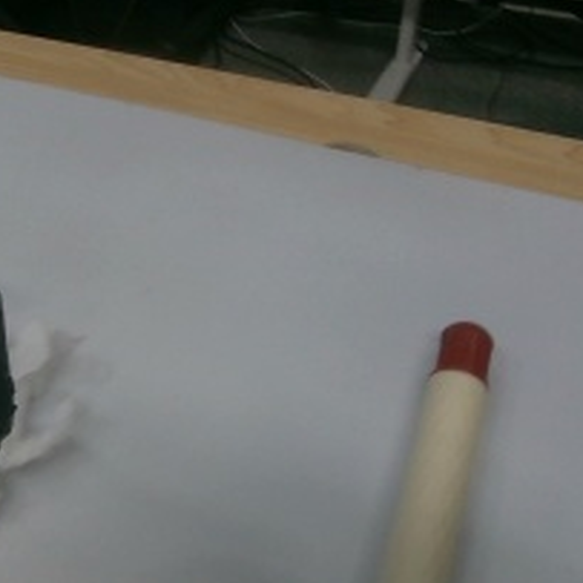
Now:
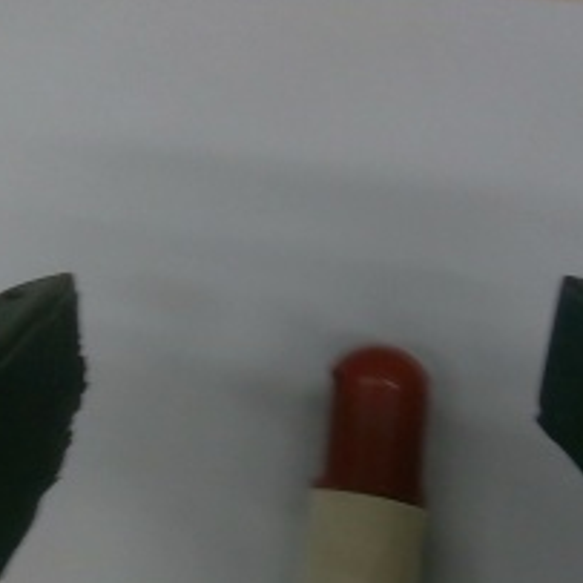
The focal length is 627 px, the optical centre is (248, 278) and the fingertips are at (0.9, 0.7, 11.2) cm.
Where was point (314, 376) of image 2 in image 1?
[431, 334]
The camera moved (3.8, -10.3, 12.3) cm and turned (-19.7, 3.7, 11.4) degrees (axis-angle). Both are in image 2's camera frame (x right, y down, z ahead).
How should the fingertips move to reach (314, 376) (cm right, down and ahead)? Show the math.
Match in image 1: (431, 334)
Lens distortion: small
Corrected for the turn = (431, 334) rotated by (19.7, -3.7, -11.4) degrees = (380, 82)
Disparity in y = 82 - 376 = -294 px
Pixels from centre = 82 - 278 = -196 px
Depth = (focal length * move down - pixels from centre * move ahead) / disparity = (627 * (-10.3) - (-196) * 12.3) / (-294) = (-6458.1 - (-2410.8)) / (-294) = -4047.3 / (-294) = 13.8 cm
Right of the camera = (x - centre x) * depth / focal length = (314 - 248) * 13.8 / 627 = 1.5 cm
Down from the camera = (y - centre y) * depth / focal length = (376 - 278) * 13.8 / 627 = 2.2 cm
From the fingertips = (right, down, depth) - fingertips = (1.5, 2.2, 13.8) - (0.9, 0.7, 11.2) = (0.6, 1.5, 2.6) cm
Would closing now pinch that exact spot? no
